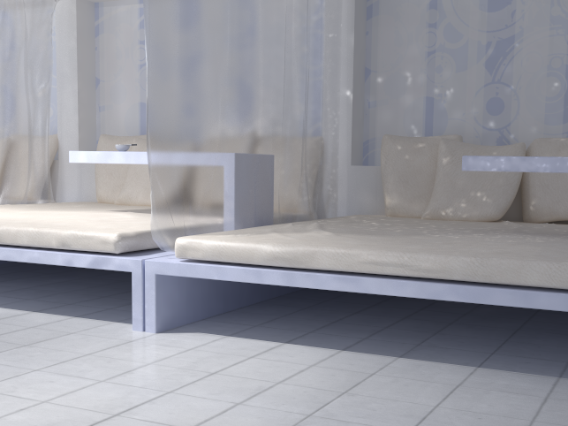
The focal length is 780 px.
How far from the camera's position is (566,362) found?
278 cm

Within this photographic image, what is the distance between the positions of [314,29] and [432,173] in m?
1.08

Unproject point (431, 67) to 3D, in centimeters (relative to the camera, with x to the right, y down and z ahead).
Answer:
(92, -90, 490)

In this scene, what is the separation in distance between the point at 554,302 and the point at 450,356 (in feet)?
1.70

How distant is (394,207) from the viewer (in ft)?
15.3

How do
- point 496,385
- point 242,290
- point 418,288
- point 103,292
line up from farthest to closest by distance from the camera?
point 103,292 → point 242,290 → point 418,288 → point 496,385

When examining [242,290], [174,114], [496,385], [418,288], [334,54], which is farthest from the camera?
[334,54]

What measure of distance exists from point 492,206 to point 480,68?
97 cm

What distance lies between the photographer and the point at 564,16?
453 centimetres

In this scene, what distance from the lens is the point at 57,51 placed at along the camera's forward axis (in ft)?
19.7

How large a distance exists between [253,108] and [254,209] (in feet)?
1.66

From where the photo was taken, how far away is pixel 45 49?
5735 mm

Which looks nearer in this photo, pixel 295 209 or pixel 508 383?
pixel 508 383

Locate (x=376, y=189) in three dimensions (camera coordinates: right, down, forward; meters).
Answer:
(0.58, -0.15, 4.89)

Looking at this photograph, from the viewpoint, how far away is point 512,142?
4686mm

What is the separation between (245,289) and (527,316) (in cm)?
137

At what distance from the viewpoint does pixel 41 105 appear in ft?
18.9

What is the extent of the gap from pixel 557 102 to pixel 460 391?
2679 mm

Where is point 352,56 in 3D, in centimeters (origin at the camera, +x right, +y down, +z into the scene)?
(43, -97, 492)

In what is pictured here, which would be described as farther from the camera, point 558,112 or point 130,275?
point 130,275

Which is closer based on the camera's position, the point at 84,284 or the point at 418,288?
the point at 418,288

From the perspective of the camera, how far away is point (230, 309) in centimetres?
373

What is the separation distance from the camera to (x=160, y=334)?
10.5 feet
